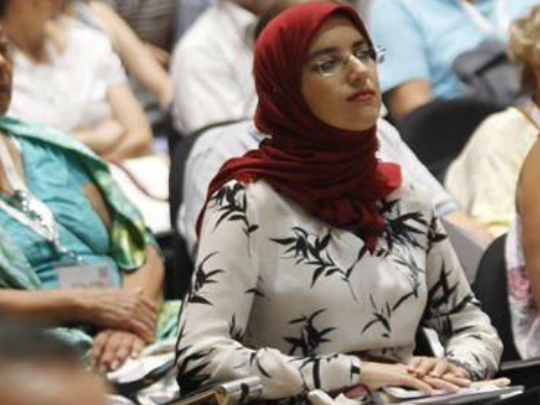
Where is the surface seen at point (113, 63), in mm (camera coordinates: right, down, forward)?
(-464, -412, 10035)

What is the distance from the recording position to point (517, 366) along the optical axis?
621 centimetres

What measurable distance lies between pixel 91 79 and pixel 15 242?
286 cm

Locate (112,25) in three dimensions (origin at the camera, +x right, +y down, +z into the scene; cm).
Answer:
(-52, -58, 1113)

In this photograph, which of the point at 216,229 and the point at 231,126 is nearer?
the point at 216,229

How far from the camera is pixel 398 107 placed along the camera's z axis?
999 centimetres

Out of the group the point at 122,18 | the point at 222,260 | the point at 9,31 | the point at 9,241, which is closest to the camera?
the point at 222,260

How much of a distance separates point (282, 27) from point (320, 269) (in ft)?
1.65

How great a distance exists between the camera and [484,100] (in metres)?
8.91

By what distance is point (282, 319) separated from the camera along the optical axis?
5849mm

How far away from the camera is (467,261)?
752 cm

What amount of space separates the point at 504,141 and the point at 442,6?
271 centimetres

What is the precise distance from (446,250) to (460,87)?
4034 mm

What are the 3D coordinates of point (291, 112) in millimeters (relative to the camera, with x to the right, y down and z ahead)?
(38, -162, 6046)

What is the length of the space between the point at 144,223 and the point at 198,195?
137mm

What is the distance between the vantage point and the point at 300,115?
238 inches

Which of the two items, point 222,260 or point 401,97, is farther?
point 401,97

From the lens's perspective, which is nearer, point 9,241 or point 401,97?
point 9,241

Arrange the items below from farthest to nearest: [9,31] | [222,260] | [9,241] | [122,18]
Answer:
[122,18], [9,31], [9,241], [222,260]

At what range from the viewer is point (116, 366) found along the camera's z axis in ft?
22.2

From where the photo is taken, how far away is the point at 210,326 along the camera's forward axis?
5648 millimetres

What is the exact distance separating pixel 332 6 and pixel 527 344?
0.84m

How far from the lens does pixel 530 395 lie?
5571 mm
